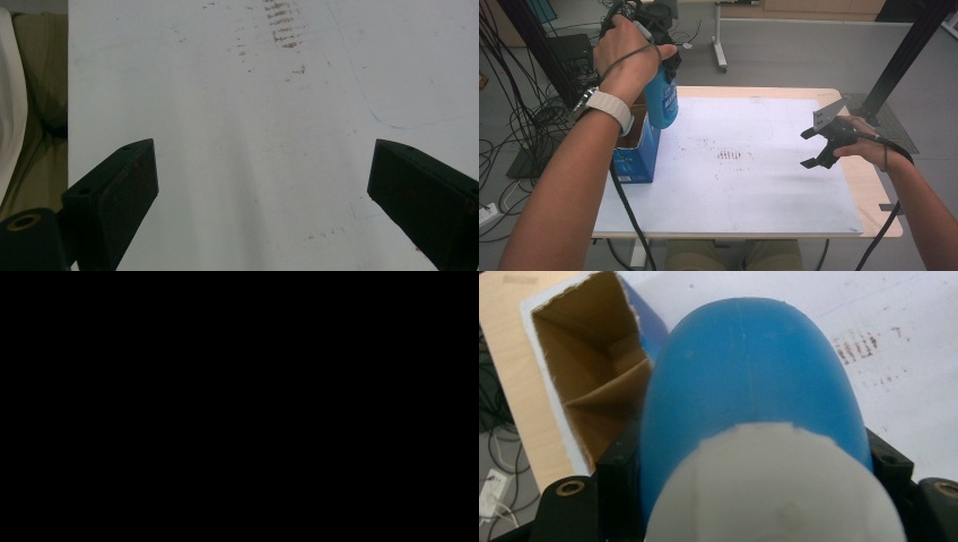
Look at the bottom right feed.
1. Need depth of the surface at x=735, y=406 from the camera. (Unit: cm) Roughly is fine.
8
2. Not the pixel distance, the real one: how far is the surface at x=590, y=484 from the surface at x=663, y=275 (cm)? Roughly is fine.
42
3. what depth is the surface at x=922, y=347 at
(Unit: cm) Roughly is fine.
40
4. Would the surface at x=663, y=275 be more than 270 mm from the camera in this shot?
Yes.
